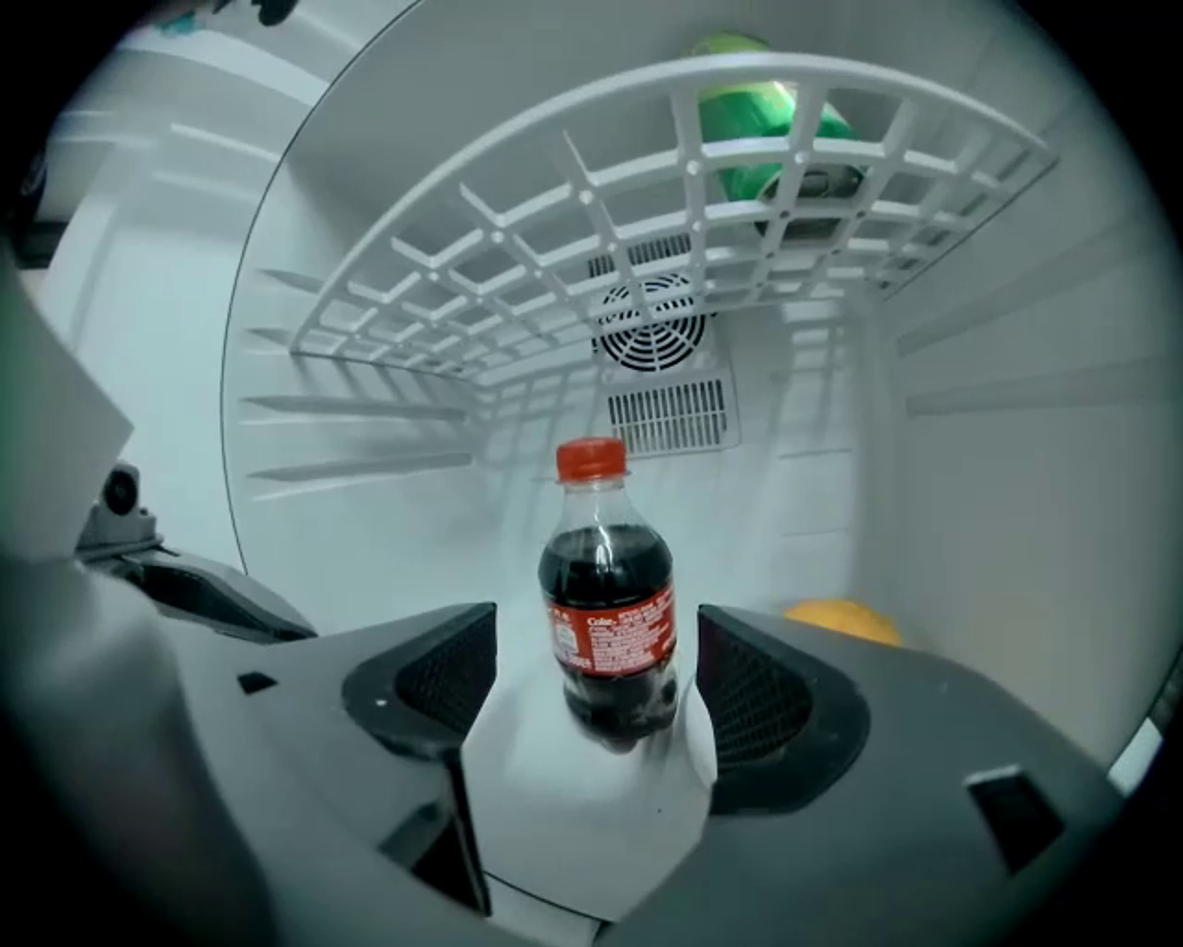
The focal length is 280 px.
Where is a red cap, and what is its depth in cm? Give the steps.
Pixel: (588, 459)
Edges: (556, 462), (624, 455)
Span in pixels = √((624 - 556)² + (462 - 455)²) = 68 px
Physical span ≈ 2.7 cm
Distance from the camera = focal length · physical span / span in pixels = 280 · 2.7 / 68 = 11.1 cm
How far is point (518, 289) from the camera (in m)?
0.235
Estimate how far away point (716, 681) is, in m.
0.074
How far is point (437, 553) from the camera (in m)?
0.205
